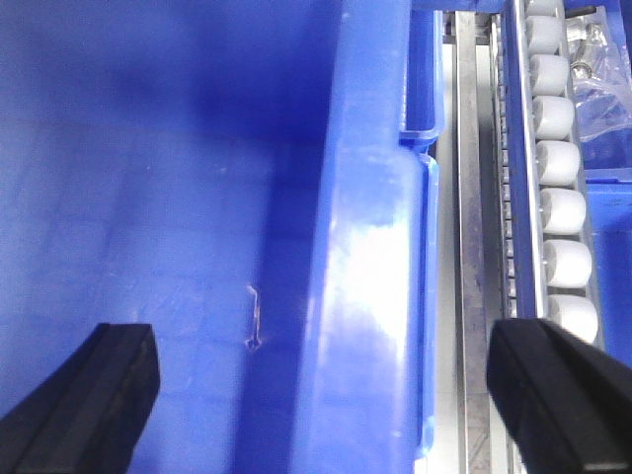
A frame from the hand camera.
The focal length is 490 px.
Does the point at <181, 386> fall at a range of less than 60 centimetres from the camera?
yes

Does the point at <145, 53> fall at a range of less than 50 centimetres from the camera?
yes

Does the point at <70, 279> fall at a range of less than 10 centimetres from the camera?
no

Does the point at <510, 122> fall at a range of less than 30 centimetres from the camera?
no

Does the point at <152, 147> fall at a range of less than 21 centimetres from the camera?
no

